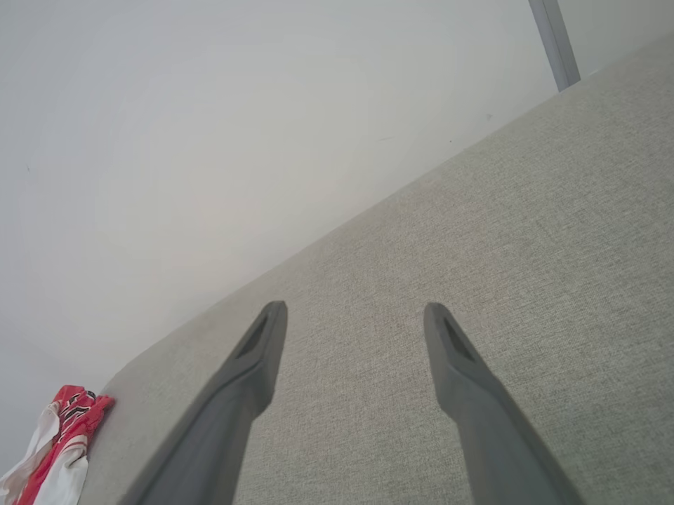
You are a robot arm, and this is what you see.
Find the difference in distance from the camera, the point at [168, 344] versus the point at [499, 312].
A) 696mm
B) 1365mm
C) 181mm
D) 355mm
D
Is the garment at [59, 449] nearer the camera than the point at [27, 394], or is it the reverse?
A) the point at [27, 394]
B) the garment at [59, 449]
B
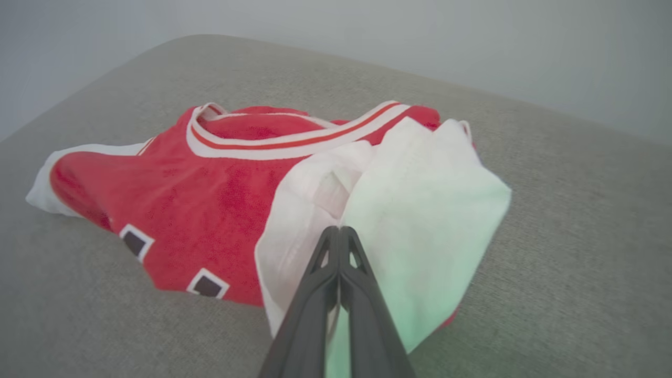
Is the point at [572, 181] nearer the camera than the point at [546, 122], or is it the reverse?
A) the point at [546, 122]
B) the point at [572, 181]
B
